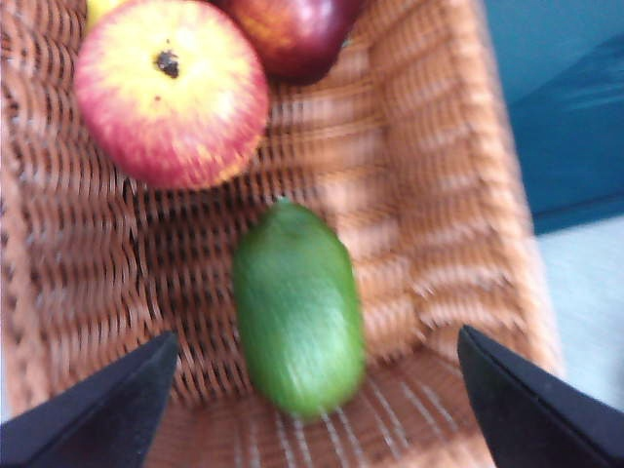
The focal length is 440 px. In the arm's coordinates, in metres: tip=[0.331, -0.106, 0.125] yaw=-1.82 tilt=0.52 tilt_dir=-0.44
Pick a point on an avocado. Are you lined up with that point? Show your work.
Avocado: at (297, 310)
Where the gripper would land: (310, 331)
Gap right in the picture ≈ -0.004 m
Gap up in the picture ≈ 0.008 m
Picture right, in the arm's axes = (cos(yaw), sin(yaw)) = (cos(-1.82), sin(-1.82)) = (-0.247, -0.969)
Picture up, in the arm's axes = (-sin(yaw), cos(yaw)) = (0.969, -0.247)
Move = gap right × picture right + gap up × picture up = -0.004 × (-0.247, -0.969) + 0.008 × (0.969, -0.247) = (0.009, 0.002) m
Target = tip + move = (0.331, -0.106) + (0.009, 0.002) = (0.340, -0.104) m
Distance to move = √(0.009² + 0.002²) = 0.009 m
Lined up (within 0.02 m)? 0.009 < 0.02, so yes
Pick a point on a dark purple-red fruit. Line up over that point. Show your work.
Dark purple-red fruit: at (293, 33)
Where the gripper would land: (310, 331)
Gap right in the picture ≈ -0.006 m
Gap up in the picture ≈ 0.118 m
Picture right, in the arm's axes = (cos(yaw), sin(yaw)) = (cos(-1.82), sin(-1.82)) = (-0.247, -0.969)
Picture up, in the arm's axes = (-sin(yaw), cos(yaw)) = (0.969, -0.247)
Move = gap right × picture right + gap up × picture up = -0.006 × (-0.247, -0.969) + 0.118 × (0.969, -0.247) = (0.116, -0.023) m
Target = tip + move = (0.331, -0.106) + (0.116, -0.023) = (0.447, -0.129) m
Distance to move = √(0.116² + (-0.023)²) = 0.118 m
Lined up already (within 0.02 m)? 0.118 ≥ 0.02, so no
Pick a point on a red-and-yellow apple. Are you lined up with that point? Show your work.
Red-and-yellow apple: at (171, 93)
Where the gripper would land: (310, 331)
Gap right in the picture ≈ -0.049 m
Gap up in the picture ≈ 0.082 m
Picture right, in the arm's axes = (cos(yaw), sin(yaw)) = (cos(-1.82), sin(-1.82)) = (-0.247, -0.969)
Picture up, in the arm's axes = (-sin(yaw), cos(yaw)) = (0.969, -0.247)
Move = gap right × picture right + gap up × picture up = -0.049 × (-0.247, -0.969) + 0.082 × (0.969, -0.247) = (0.092, 0.027) m
Target = tip + move = (0.331, -0.106) + (0.092, 0.027) = (0.423, -0.079) m
Distance to move = √(0.092² + 0.027²) = 0.096 m
Lined up (within 0.02 m)? 0.096 ≥ 0.02, so no
